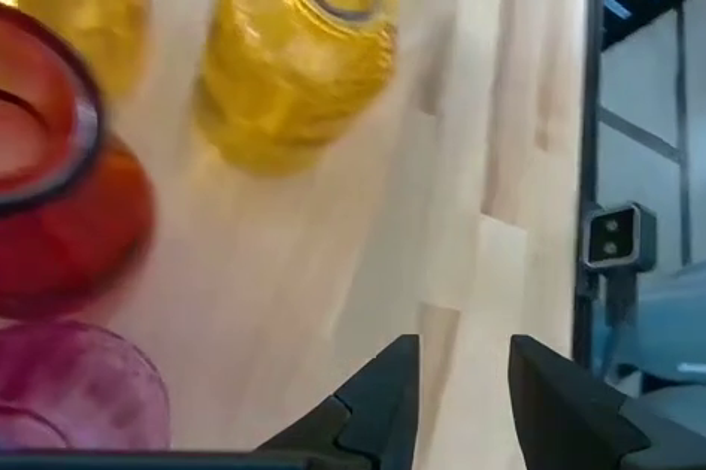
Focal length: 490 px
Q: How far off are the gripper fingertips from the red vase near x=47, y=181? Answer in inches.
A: 3.7 in, roughly.
